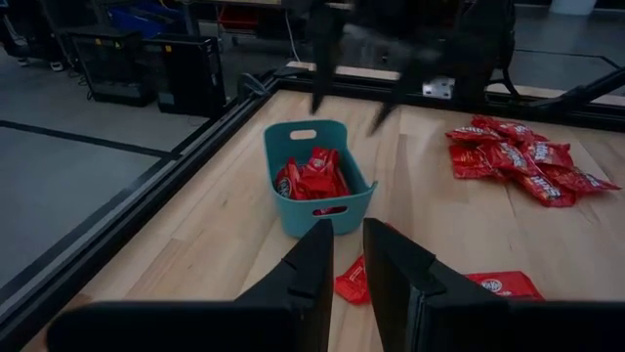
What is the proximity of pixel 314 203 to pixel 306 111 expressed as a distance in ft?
1.01

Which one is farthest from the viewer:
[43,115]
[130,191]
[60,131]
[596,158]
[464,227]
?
[43,115]

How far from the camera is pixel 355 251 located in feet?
1.02

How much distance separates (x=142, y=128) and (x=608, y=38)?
17.660 feet

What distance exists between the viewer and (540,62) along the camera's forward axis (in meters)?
3.39

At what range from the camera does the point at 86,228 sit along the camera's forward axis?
1.41 meters

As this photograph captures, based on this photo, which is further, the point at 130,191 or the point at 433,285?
the point at 130,191

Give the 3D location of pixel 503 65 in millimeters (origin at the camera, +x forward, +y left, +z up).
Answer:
(524, -315, 191)

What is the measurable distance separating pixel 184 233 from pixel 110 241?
0.212 feet

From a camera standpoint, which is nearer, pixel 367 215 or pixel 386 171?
pixel 367 215

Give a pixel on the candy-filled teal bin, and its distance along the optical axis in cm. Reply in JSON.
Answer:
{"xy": [317, 181], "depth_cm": 33.8}

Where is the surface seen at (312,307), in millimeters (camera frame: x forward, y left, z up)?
(56, 0, -23)

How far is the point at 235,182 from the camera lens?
0.40 metres

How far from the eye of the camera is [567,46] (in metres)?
3.69

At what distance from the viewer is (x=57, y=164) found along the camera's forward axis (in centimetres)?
180.0

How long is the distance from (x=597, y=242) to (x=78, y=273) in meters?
0.50

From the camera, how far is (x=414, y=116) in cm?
55.2

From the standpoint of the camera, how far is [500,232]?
0.34 metres
